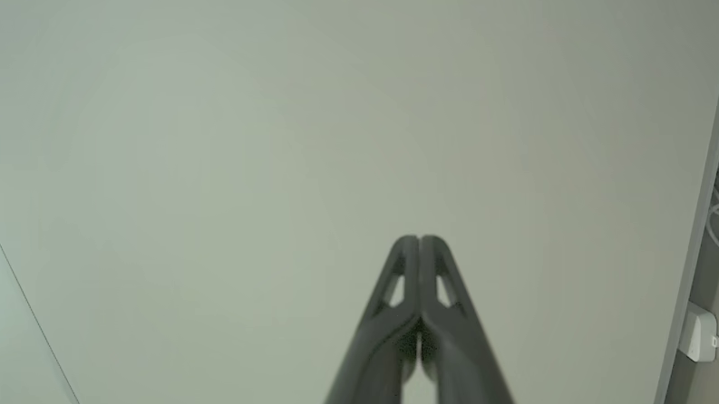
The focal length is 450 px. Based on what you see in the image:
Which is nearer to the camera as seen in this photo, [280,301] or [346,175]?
[346,175]

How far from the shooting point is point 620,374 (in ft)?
2.51

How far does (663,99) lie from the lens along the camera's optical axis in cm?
57.9

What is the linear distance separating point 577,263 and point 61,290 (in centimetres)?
88.4

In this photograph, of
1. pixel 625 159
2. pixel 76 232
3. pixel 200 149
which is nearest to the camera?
pixel 625 159

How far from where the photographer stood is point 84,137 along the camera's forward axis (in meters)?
0.71

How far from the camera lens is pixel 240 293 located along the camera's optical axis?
0.79 meters

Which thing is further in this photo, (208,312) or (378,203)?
(208,312)

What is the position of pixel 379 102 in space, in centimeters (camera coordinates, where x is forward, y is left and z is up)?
(63.6, -2.9, 13.9)

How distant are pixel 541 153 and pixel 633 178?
15.1cm

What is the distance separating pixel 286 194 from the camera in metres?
0.71

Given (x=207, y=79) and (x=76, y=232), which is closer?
(x=207, y=79)

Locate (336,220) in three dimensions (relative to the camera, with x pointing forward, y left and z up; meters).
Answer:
(0.714, 0.035, -0.029)

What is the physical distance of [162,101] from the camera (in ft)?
2.21

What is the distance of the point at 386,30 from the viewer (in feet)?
1.96

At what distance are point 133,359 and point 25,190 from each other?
347 millimetres

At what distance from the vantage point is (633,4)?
543 millimetres

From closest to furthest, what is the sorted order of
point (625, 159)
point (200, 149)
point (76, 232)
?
point (625, 159), point (200, 149), point (76, 232)

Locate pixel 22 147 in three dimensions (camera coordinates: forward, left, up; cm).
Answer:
(72.7, 50.0, 8.1)

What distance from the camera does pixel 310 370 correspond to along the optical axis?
33.00 inches

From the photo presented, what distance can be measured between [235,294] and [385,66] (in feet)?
1.50

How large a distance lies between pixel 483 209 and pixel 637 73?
0.29 meters

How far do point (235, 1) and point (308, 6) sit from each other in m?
0.10
